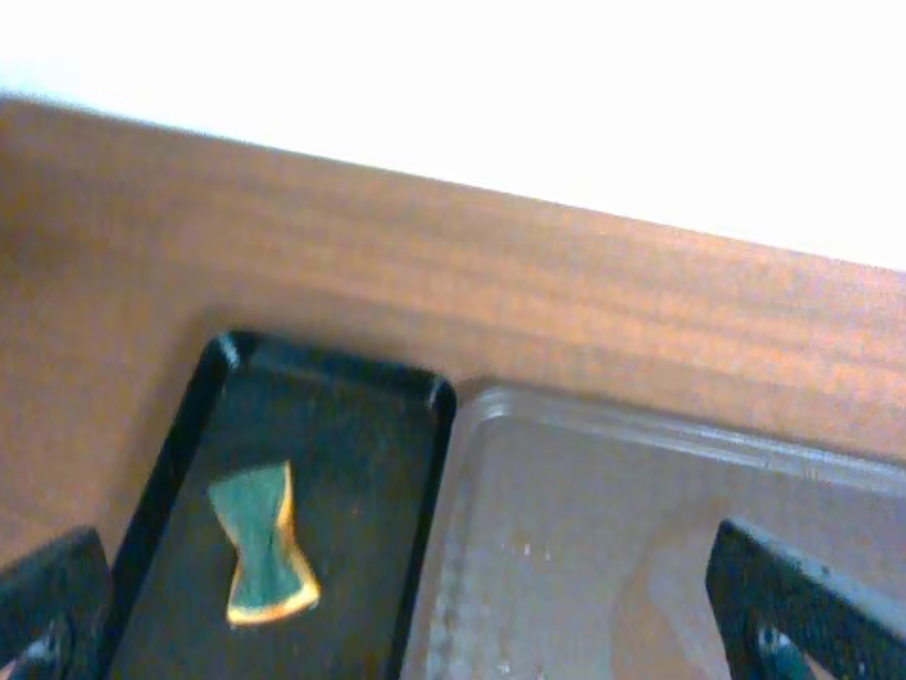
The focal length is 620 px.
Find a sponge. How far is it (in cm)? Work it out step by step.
Location: (274, 586)
Endpoints: (242, 473), (276, 618)
Span in pixels = sqrt((276 - 242)**2 + (618 - 473)**2) = 149 px
Actual span ~ 9.3 cm
Depth = focal length * actual span / span in pixels = 620 * 9.3 / 149 = 38.7 cm
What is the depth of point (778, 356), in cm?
50.8
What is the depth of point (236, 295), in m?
0.514
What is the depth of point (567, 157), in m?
0.530
